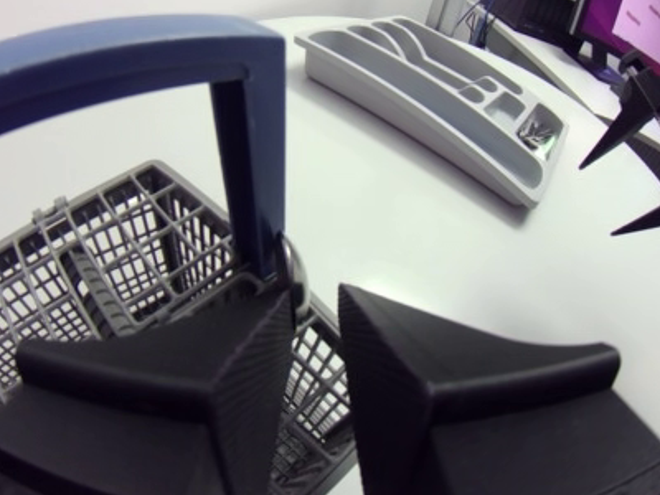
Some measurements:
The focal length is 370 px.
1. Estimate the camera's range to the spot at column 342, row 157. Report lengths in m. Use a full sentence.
The z-distance from the camera to the spot at column 342, row 157 is 0.372 metres.
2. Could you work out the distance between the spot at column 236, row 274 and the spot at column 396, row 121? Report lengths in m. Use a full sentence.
The spot at column 236, row 274 and the spot at column 396, row 121 sit about 0.353 metres from each other.
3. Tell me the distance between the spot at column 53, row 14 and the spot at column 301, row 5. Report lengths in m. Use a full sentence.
The straight-line distance between the spot at column 53, row 14 and the spot at column 301, row 5 is 0.522 metres.
